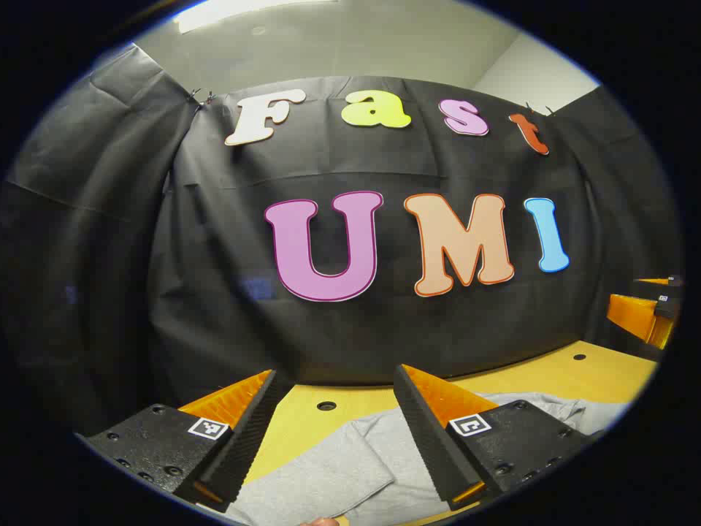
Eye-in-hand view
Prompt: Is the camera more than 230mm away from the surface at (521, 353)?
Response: Yes.

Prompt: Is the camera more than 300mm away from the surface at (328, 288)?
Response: Yes.

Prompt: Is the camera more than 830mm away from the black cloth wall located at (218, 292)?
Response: No.

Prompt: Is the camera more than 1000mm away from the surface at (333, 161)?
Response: No.

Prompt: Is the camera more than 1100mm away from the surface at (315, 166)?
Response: No.

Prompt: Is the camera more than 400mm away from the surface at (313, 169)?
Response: Yes.

